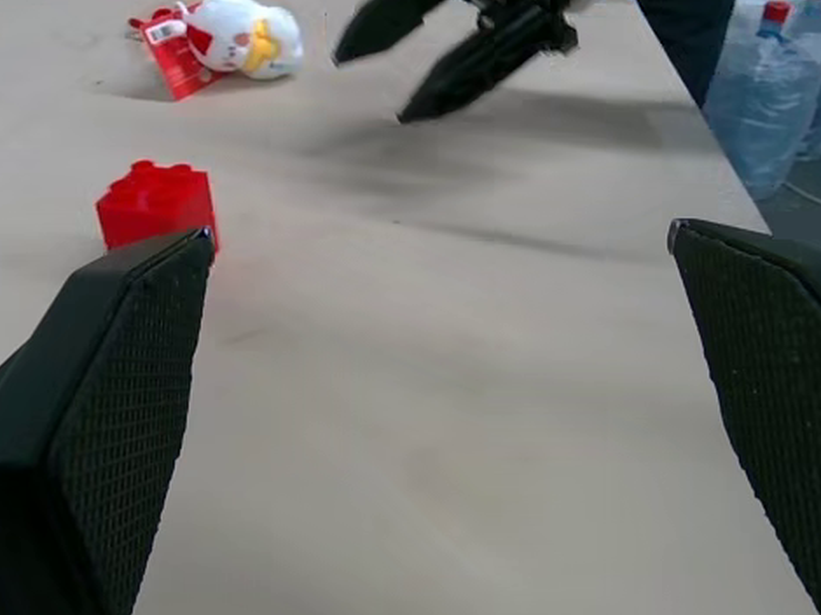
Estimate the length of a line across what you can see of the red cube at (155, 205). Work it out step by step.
Actual size ≈ 4.1 cm
Endpoints: (96, 204), (212, 206)
Size in pixels = √((212 - 96)² + (206 - 204)²) = 116 px
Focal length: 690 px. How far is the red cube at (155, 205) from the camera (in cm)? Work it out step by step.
Depth = focal length × actual size / size in pixels = 690 × 4.1 / 116 = 24.4 cm
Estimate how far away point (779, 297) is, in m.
0.075
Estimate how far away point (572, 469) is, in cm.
19.9
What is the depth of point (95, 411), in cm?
6.3
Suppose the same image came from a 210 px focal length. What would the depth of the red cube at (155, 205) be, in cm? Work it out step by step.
Depth = focal length × actual size / size in pixels = 210 × 4.1 / 116 = 7.4 cm
